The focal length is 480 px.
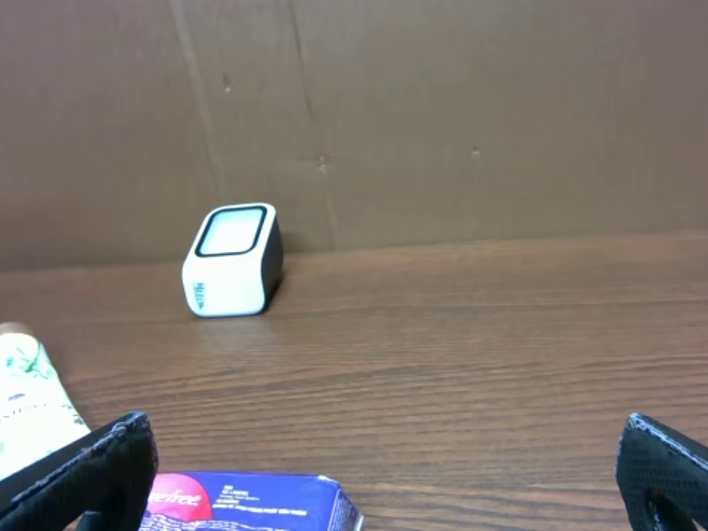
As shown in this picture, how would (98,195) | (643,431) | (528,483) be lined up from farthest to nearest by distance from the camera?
(98,195) > (528,483) > (643,431)

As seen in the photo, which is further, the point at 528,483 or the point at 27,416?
the point at 27,416

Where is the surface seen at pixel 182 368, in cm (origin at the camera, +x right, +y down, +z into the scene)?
(-15.8, 9.5, 45.4)

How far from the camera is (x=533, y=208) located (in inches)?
22.80

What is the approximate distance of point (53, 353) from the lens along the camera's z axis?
0.52 metres

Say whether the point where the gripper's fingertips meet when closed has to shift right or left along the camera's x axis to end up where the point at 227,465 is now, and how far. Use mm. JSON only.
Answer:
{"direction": "left", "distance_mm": 92}

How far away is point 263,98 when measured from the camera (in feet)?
1.94

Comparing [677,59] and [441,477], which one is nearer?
[441,477]

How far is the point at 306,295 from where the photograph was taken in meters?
0.55

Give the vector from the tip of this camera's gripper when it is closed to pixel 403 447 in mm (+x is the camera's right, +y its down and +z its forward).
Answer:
(28, 89, 229)

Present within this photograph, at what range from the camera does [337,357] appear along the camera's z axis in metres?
0.43

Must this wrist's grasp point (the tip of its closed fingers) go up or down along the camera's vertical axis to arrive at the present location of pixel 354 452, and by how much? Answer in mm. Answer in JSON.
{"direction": "down", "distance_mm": 93}

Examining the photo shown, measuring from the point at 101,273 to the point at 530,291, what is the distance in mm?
586

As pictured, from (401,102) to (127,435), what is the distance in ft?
1.74

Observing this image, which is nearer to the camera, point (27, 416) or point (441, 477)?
point (441, 477)

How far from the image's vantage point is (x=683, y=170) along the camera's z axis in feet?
1.72

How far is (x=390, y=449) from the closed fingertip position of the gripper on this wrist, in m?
0.25

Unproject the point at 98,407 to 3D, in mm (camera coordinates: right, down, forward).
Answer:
(-216, 121, 419)

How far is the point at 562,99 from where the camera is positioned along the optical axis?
0.52 m

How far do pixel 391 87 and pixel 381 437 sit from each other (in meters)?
0.40

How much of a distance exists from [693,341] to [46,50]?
782 mm

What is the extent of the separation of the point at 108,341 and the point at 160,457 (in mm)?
216

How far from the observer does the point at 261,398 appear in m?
0.40

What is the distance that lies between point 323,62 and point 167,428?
1.374ft

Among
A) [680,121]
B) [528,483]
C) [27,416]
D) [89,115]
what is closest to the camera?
[528,483]

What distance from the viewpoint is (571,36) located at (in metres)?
0.49

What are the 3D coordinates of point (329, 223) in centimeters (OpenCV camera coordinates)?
(-3.1, -5.6, 64.3)
